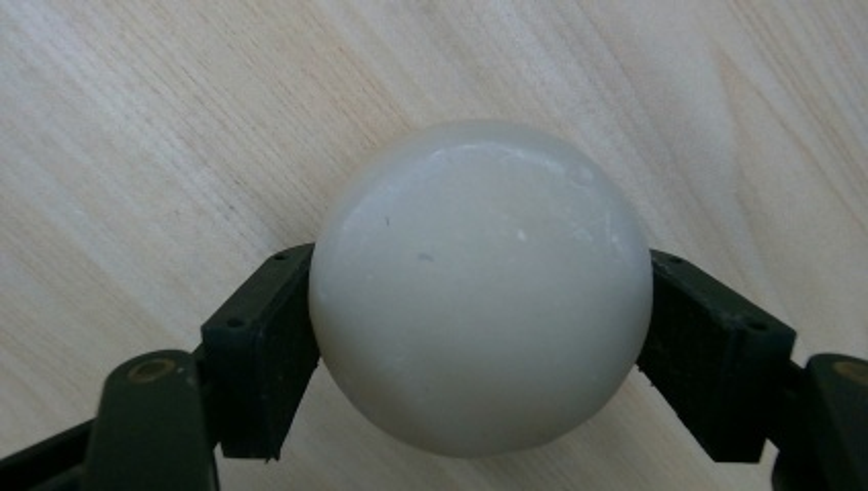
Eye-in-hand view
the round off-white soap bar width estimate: 6.1 centimeters
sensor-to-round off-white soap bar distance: 7.3 centimeters
